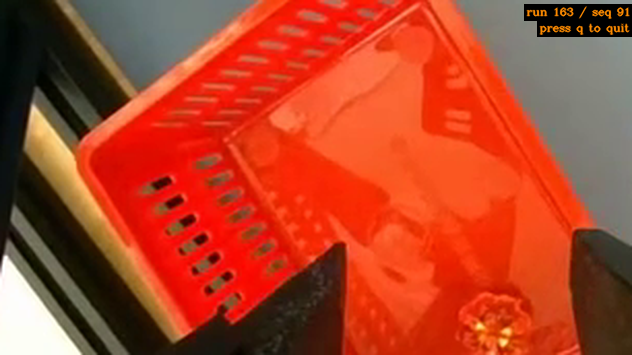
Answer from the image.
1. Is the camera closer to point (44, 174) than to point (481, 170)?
No.
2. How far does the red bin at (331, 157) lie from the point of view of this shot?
224 mm.
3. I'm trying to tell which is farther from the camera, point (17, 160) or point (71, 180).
Point (71, 180).
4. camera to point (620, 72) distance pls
191 mm.
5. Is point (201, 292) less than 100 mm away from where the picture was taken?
No.
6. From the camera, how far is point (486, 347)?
218 mm.
